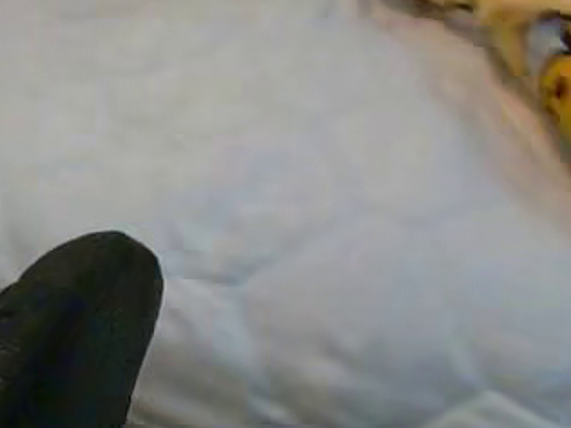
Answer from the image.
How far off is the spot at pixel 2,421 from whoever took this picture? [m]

roughly 0.064 m

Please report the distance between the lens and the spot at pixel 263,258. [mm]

roughly 414 mm

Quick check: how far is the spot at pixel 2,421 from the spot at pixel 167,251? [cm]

roughly 37.6 cm

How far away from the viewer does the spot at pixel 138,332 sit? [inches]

roughly 3.9 in

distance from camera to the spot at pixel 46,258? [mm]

roughly 93 mm

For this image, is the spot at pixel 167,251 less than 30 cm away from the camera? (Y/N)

N

